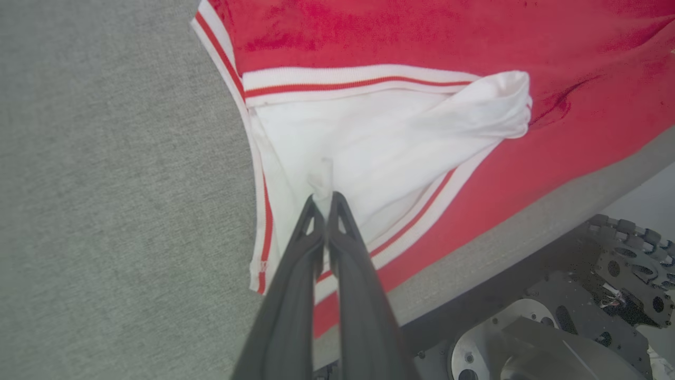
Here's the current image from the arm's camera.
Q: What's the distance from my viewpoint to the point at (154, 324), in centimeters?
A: 13.4 cm, roughly.
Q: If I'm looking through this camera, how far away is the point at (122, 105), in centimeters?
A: That's 14.1 cm.
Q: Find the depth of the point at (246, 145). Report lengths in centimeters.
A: 14.8 cm, roughly.
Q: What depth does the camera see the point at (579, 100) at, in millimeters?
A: Its depth is about 176 mm.
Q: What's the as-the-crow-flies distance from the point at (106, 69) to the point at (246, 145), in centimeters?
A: The distance is about 9.5 cm.
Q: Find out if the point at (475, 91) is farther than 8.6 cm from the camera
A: Yes
